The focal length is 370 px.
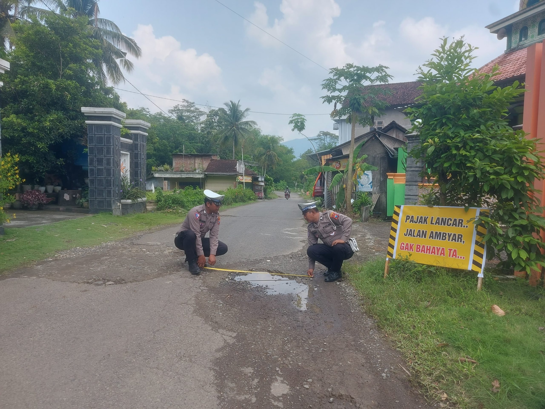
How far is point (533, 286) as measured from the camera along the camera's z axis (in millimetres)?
4723

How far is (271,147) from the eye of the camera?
5878cm

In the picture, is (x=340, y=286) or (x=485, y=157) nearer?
(x=485, y=157)

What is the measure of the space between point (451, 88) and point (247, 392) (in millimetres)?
4672

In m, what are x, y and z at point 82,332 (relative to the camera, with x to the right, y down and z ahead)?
(-1.90, 1.28, 3.66)

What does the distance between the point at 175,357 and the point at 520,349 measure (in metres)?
3.08

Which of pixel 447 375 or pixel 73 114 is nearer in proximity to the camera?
pixel 447 375

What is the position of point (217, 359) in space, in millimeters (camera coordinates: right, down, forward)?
(-492, 1379, 3254)

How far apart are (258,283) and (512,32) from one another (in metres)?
14.3

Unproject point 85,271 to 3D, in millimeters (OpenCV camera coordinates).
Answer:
(-3065, 1091, 5977)

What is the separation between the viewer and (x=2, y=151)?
14.2m

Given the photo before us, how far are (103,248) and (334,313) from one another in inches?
224

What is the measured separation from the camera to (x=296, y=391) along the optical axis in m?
2.84

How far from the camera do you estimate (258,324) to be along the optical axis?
4086mm

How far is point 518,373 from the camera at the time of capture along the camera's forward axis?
2.89m

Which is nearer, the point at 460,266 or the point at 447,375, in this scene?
the point at 447,375

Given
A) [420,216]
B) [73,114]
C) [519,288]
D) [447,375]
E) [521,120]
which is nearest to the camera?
[447,375]

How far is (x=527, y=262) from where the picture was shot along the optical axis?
176 inches

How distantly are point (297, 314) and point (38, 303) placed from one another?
10.3 feet

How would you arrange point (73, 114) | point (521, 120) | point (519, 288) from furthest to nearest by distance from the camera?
point (73, 114) > point (521, 120) > point (519, 288)

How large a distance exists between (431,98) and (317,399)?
13.8 ft

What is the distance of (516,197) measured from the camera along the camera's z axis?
14.9ft

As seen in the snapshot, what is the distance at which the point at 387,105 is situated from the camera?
1641cm
